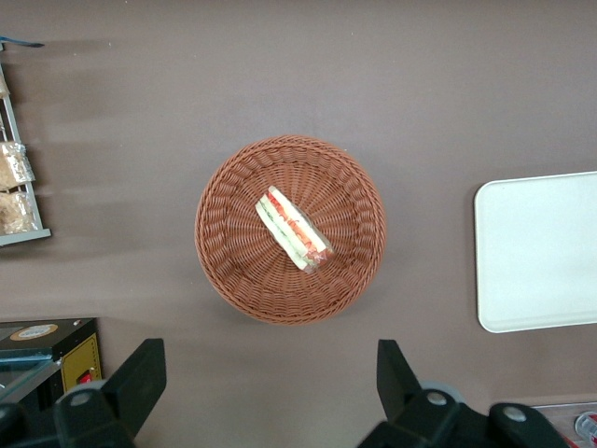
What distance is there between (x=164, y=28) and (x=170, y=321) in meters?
0.482

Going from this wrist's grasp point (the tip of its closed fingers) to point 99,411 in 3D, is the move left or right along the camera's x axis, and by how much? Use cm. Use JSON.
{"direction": "left", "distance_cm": 4.4}

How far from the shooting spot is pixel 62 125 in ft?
1.914

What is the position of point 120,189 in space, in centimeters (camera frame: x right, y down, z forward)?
(-29.9, -6.6, 59.8)

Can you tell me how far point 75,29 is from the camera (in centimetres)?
56.6

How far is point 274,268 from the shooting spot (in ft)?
1.982

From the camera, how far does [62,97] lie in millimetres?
578

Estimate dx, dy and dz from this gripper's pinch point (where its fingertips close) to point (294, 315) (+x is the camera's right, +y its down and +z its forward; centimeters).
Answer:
(0.1, 8.7, 41.6)

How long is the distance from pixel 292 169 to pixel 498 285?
0.409m

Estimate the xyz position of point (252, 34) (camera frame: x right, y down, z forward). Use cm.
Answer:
(-7.7, -30.9, 57.1)

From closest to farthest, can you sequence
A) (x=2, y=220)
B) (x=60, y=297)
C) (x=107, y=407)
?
(x=107, y=407) → (x=2, y=220) → (x=60, y=297)

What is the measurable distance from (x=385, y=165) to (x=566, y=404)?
1.804ft

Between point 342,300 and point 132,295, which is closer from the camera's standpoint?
point 342,300

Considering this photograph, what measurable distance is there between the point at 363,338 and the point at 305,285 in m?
0.146

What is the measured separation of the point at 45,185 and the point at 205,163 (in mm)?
269

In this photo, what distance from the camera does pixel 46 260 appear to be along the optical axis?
61.1 centimetres

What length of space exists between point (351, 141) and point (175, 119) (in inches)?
11.33

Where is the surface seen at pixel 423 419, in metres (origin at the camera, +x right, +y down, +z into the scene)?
(0.032, 0.050, 0.095)

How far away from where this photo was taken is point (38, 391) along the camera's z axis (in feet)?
1.617

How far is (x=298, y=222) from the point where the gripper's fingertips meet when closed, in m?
0.354

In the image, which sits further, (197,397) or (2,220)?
(197,397)

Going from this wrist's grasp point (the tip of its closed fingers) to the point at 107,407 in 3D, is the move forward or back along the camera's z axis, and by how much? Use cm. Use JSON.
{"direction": "back", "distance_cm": 6.0}

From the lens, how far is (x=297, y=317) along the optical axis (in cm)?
57.5

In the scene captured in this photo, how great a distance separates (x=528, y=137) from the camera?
0.599 meters

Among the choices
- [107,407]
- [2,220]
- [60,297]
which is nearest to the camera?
[107,407]

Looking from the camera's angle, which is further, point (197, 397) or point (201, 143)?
point (197, 397)

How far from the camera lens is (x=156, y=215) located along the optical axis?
1.983ft
